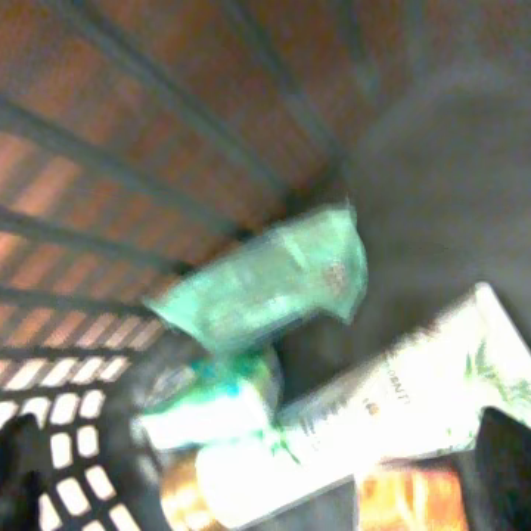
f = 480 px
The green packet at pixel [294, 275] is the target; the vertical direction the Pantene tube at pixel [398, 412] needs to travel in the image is up.
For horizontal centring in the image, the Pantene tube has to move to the left.
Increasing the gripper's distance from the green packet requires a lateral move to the left.
